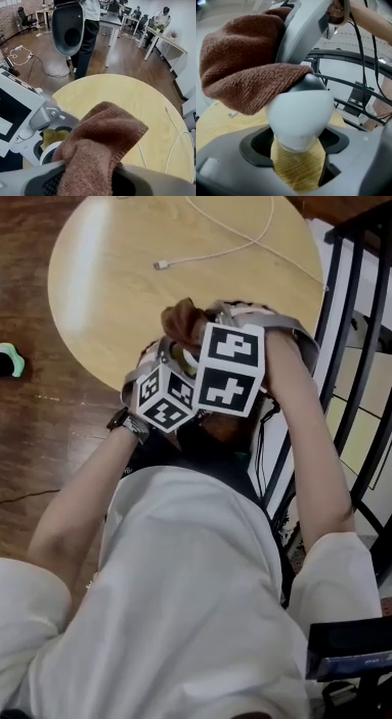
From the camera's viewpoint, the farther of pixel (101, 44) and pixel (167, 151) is pixel (101, 44).
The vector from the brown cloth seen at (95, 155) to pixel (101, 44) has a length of 287.5 centimetres.
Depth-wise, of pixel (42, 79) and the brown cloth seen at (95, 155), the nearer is the brown cloth seen at (95, 155).
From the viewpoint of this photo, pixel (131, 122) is 8.1 centimetres away.
